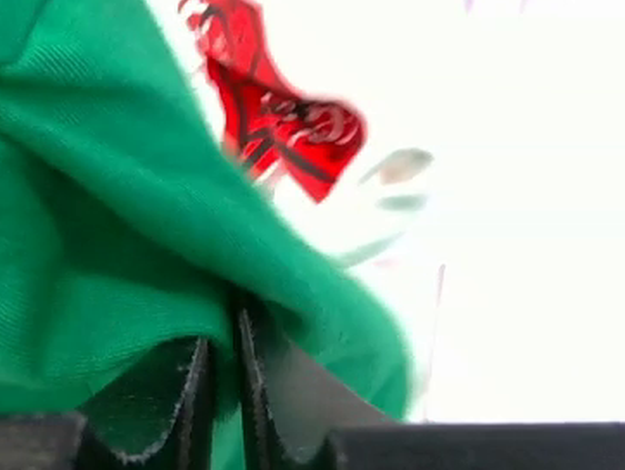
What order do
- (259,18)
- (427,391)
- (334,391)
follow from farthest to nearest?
(427,391)
(259,18)
(334,391)

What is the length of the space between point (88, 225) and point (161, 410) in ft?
0.177

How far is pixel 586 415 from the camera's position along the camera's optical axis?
1.403 ft

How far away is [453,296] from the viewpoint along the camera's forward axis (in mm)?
439

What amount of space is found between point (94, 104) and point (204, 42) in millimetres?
333

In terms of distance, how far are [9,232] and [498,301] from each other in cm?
38.2

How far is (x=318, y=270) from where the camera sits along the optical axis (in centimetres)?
12.8

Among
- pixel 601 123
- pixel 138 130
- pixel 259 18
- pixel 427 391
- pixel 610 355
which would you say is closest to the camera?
pixel 138 130

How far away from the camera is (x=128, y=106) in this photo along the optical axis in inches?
4.43

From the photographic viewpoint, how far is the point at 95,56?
10.9 centimetres

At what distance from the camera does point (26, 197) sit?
12.0 centimetres

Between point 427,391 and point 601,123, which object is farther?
point 601,123

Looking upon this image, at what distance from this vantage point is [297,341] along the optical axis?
123mm

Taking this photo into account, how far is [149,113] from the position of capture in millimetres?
114

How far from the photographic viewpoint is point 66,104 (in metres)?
0.110

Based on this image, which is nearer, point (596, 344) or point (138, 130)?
point (138, 130)

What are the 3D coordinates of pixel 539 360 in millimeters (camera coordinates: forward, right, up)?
(441, 139, -77)

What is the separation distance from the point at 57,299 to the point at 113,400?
47 mm

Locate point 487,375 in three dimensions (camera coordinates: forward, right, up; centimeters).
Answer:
(43.3, 10.6, -8.6)

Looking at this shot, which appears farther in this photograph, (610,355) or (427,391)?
(610,355)

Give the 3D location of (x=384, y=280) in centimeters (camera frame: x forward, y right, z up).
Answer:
(45.9, 4.6, -3.0)

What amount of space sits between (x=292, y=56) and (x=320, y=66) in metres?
0.014
